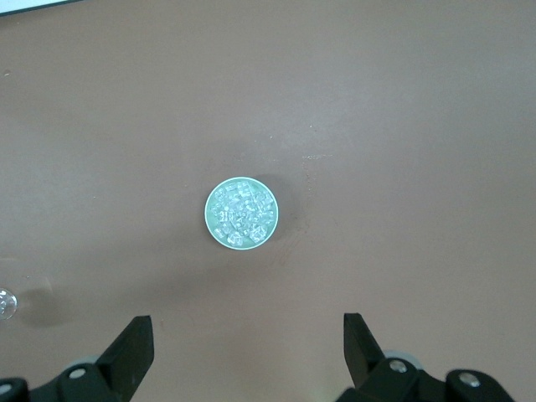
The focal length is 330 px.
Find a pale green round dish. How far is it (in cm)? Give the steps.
Location: (240, 207)
Edges: (215, 187), (267, 239)
Size in the image = √((267 − 215)² + (239 − 187)²) = 74 px
Physical size ≈ 13.5 cm
Depth = focal length × physical size / size in the image = 330 × 13.5 / 74 = 60.2 cm
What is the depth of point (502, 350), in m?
0.685
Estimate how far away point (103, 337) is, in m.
0.669
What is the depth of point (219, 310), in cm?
66.6
